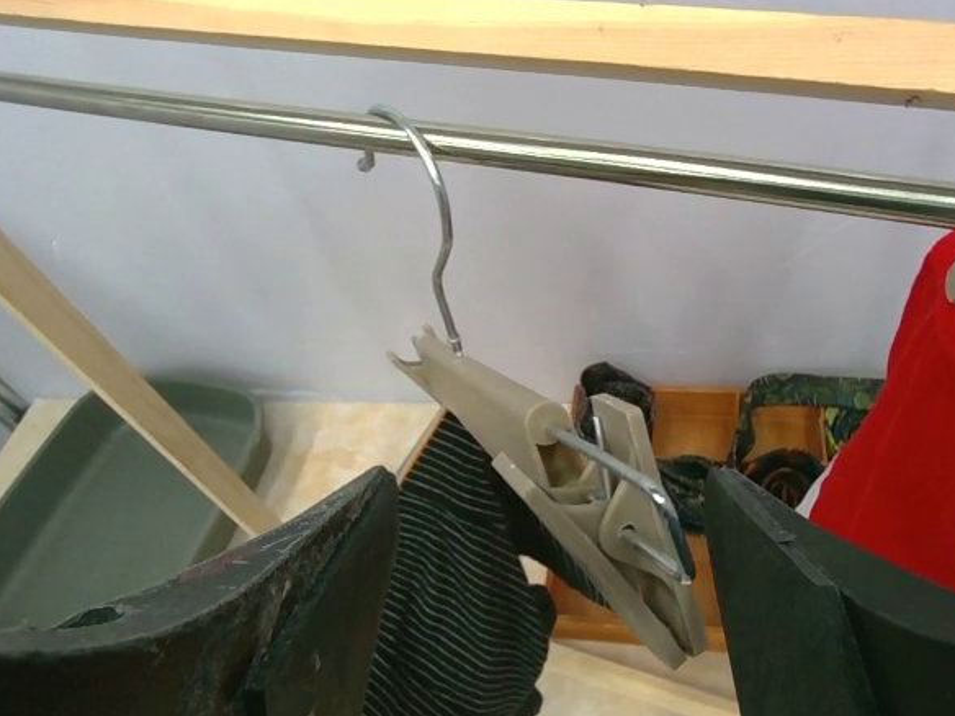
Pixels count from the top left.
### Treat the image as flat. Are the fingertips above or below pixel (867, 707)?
above

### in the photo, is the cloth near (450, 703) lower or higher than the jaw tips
lower

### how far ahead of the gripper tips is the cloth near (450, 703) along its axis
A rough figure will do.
3 centimeters

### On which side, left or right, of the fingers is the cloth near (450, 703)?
left

